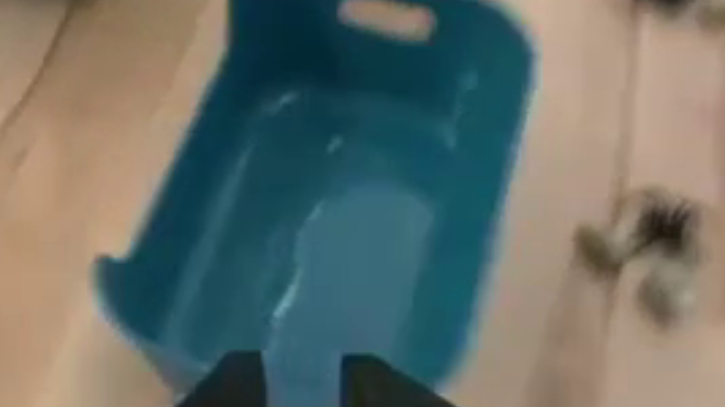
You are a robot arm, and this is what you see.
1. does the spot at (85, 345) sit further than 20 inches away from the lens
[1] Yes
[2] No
2
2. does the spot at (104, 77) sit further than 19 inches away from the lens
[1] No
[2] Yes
1
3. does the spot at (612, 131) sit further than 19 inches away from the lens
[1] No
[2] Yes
1
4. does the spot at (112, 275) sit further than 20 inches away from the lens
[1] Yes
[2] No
2
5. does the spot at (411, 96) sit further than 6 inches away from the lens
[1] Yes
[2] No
1
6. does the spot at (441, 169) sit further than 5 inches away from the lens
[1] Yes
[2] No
1
